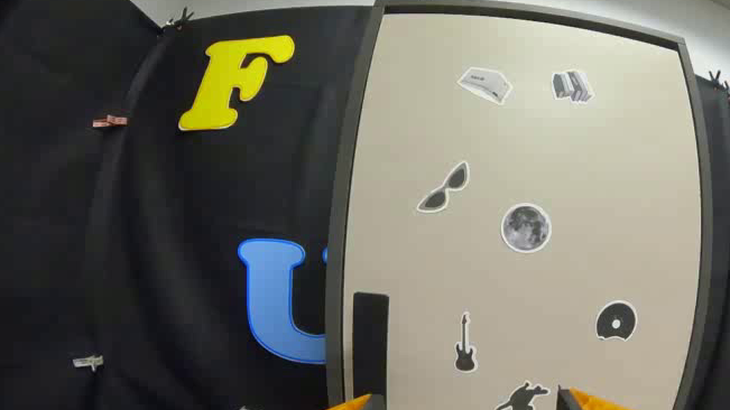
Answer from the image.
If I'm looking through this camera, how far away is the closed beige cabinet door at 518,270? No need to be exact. 30 cm
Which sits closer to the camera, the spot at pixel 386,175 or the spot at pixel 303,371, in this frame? the spot at pixel 386,175
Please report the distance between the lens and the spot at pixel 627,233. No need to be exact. 28 cm
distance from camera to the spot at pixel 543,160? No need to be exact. 31 cm
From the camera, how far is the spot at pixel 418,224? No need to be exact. 33 cm
